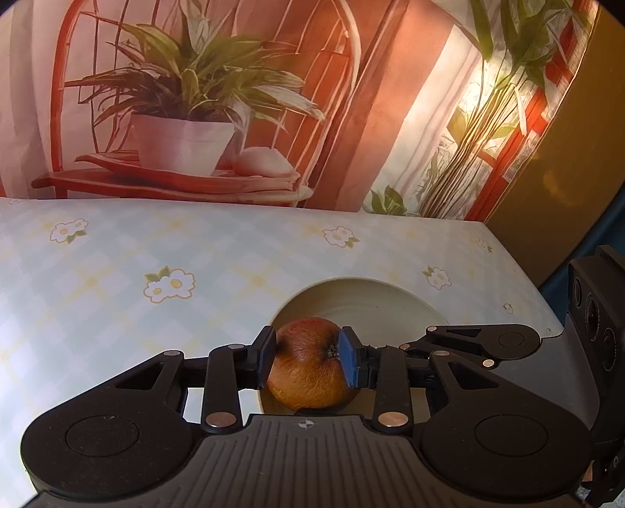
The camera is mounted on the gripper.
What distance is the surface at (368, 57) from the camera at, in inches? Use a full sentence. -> Measured from the camera, the surface at (368, 57) is 12.1 in away.
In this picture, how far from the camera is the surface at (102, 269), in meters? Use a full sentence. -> The depth of the surface at (102, 269) is 0.212 m.
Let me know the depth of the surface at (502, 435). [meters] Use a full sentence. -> In this image, the depth of the surface at (502, 435) is roughly 0.046 m.
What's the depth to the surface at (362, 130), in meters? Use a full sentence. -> The distance between the lens and the surface at (362, 130) is 0.405 m.
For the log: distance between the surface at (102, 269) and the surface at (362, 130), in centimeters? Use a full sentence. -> Going straight from the surface at (102, 269) to the surface at (362, 130) covers 38.8 cm.
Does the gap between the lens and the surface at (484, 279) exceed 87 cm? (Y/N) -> N
